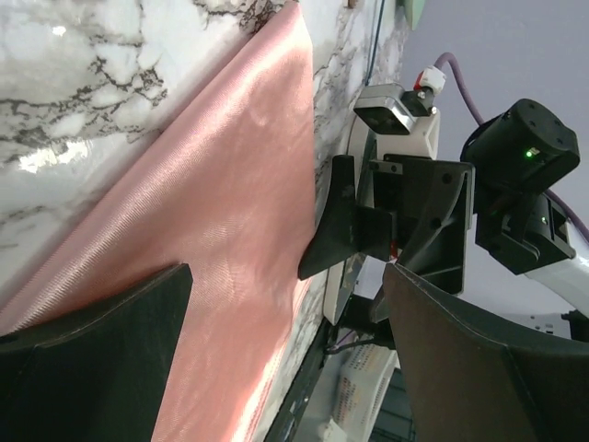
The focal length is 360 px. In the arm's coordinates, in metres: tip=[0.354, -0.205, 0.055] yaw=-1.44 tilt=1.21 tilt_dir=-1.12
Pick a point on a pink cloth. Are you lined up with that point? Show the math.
Pink cloth: pixel (217, 198)
Going straight down, the gripper lands at: (204, 250)
Gap right in the image ~ 0.013 m
Gap up in the image ~ 0.021 m
Image right, in the arm's axes = (cos(yaw), sin(yaw)) = (cos(-1.44), sin(-1.44)) = (0.130, -0.991)
Image up, in the arm's axes = (-sin(yaw), cos(yaw)) = (0.991, 0.130)
Move = gap right * image right + gap up * image up = 0.013 * (0.130, -0.991) + 0.021 * (0.991, 0.130) = (0.023, -0.010) m
New position = tip + move = (0.354, -0.205) + (0.023, -0.010) = (0.377, -0.215) m
Length of the move = sqrt(0.023**2 + (-0.010)**2) = 0.025 m
Lined up (within 0.02 m)? 0.025 >= 0.02, so no
